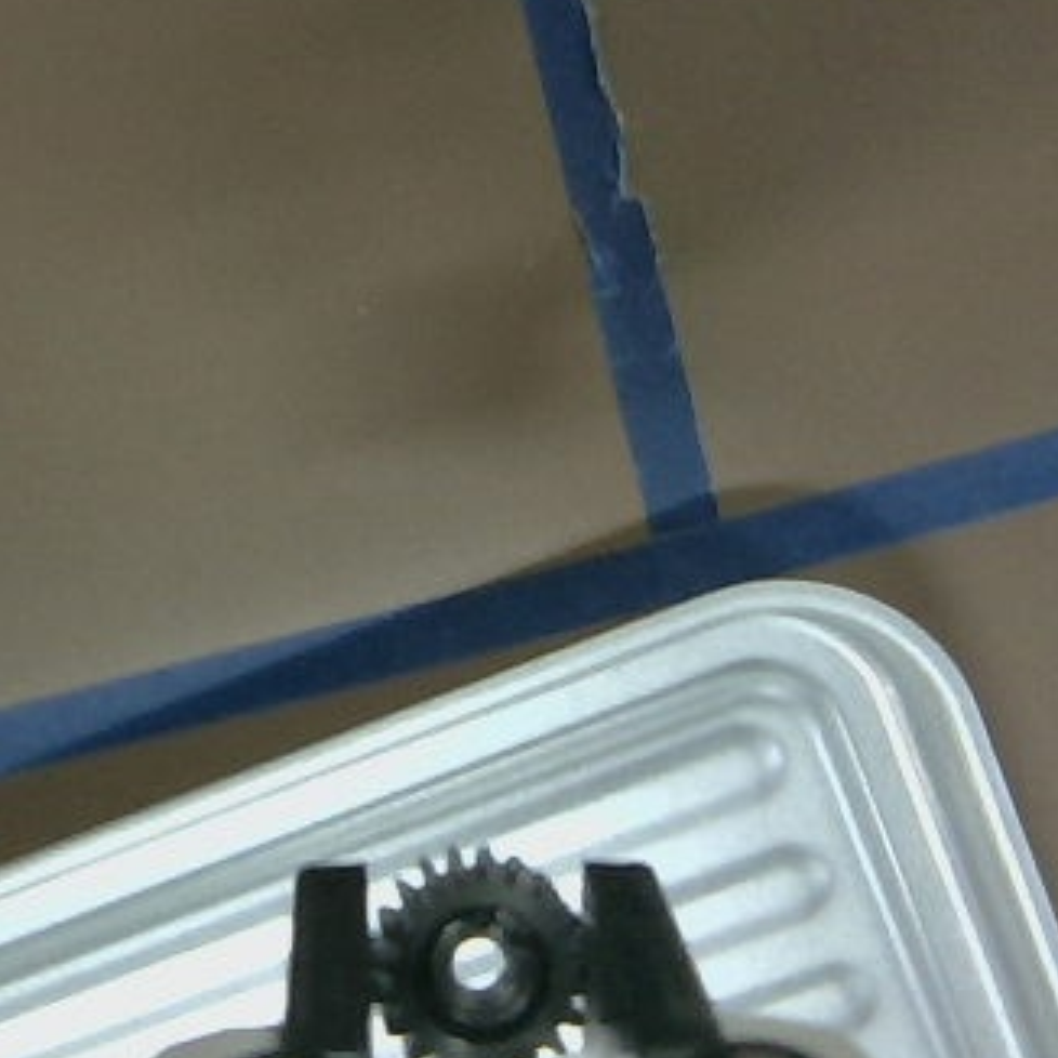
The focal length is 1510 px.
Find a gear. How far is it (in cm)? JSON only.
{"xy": [475, 952], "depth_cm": 14.5}
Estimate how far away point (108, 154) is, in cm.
20.8
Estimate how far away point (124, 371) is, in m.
0.213
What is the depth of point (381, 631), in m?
0.218
